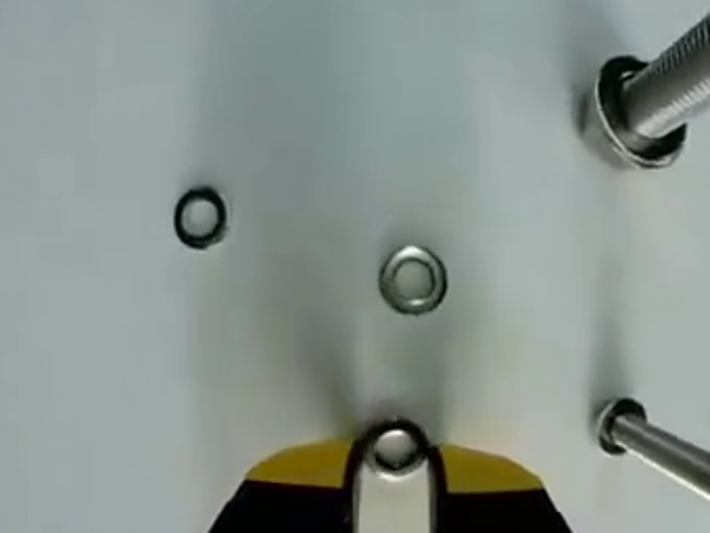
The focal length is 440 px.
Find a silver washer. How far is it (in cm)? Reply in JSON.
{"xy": [404, 302], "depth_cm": 12.7}
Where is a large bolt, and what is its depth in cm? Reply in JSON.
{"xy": [640, 107], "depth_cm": 10.6}
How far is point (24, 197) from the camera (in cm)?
13.0
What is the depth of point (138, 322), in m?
0.127
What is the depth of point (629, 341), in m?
0.126
